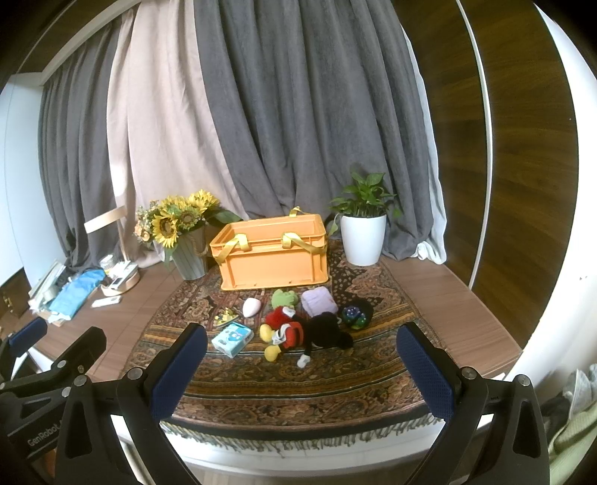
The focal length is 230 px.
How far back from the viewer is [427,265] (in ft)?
2.11

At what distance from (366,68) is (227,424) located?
91.2 centimetres

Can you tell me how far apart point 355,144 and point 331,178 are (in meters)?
0.19

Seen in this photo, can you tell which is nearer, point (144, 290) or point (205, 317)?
point (205, 317)

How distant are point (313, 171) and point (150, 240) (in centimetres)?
53.6

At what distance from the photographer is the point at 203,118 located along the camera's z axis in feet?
2.15

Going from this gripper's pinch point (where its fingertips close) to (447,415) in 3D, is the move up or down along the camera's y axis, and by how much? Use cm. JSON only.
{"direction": "down", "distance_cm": 1.9}

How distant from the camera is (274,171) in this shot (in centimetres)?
71.1

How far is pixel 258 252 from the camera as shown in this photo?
1.821 feet

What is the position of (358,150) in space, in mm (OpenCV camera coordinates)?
(172, -321, 633)

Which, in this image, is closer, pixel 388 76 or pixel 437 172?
pixel 388 76

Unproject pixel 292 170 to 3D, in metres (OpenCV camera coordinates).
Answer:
(-0.033, -0.291, 0.742)

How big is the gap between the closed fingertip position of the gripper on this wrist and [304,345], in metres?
0.28

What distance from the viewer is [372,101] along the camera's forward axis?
55.1 cm

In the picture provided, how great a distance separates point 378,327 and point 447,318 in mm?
167

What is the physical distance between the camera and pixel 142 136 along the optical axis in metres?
0.60

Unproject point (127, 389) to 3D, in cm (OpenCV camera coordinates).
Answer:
(-6.0, 4.6, 5.2)

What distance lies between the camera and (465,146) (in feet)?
1.43

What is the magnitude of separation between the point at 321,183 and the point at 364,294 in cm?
37.8

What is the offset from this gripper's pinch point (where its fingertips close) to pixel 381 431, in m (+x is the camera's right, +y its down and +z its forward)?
(0.112, 0.211, 0.111)

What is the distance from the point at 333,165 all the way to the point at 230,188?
38.2 centimetres

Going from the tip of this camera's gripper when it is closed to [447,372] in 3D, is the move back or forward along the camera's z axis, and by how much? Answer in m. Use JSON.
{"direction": "back", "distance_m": 0.065}

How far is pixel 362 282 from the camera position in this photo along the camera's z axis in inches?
23.56

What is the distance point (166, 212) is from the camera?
549mm

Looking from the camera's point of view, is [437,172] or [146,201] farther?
[146,201]
